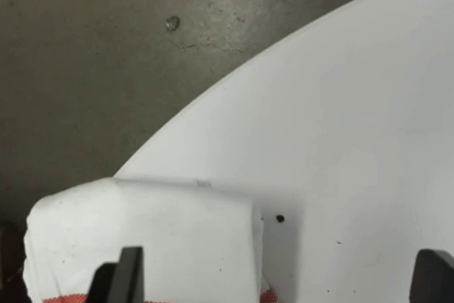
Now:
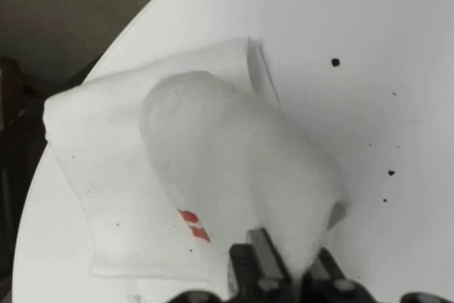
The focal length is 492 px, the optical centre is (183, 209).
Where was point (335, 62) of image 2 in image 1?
[280, 218]
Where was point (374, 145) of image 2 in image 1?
[332, 291]
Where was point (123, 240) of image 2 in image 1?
out of view
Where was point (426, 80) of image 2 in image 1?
[365, 229]
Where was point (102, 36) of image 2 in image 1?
hidden
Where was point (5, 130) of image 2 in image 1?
[4, 288]
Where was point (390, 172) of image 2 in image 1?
out of view
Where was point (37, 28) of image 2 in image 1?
[39, 186]
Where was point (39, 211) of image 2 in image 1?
out of view
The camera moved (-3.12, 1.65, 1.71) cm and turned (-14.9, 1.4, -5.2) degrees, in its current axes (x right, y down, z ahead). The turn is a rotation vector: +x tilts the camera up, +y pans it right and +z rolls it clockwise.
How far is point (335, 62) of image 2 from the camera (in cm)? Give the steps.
In image 1: (280, 218)
Lens distortion: small
Without the rotation = (280, 218) rotated by (14.9, -1.4, 5.2) degrees = (275, 97)
Disparity in x = 275 − 335 = -60 px
Pixels from centre = 275 − 183 = 92 px
Depth = (focal length × move right − pixels from centre × move ahead) / disparity = (492 × (-3.12) − 92 × 1.71) / (-60) = (-1535.04 − 157.32) / (-60) = -1692.36 / (-60) = 28.2 cm
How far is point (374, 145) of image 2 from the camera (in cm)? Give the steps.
In image 1: (332, 291)
Lens distortion: small
Without the rotation = (332, 291) rotated by (14.9, -1.4, 5.2) degrees = (315, 175)
Disparity in x = 315 − 374 = -59 px
Pixels from centre = 315 − 183 = 132 px
Depth = (focal length × move right − pixels from centre × move ahead) / disparity = (492 × (-3.12) − 132 × 1.71) / (-59) = (-1535.04 − 225.72) / (-59) = -1760.76 / (-59) = 29.8 cm
